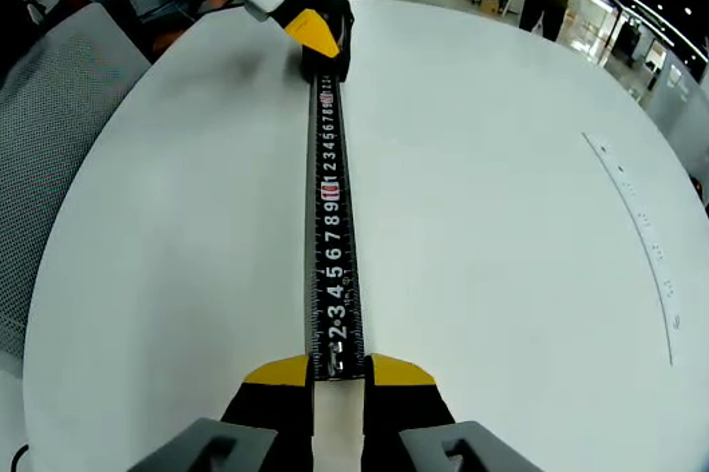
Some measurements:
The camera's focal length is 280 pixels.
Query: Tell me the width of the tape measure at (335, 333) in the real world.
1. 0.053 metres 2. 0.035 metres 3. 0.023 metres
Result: 3
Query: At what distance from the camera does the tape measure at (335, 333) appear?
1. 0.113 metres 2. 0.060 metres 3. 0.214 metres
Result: 1
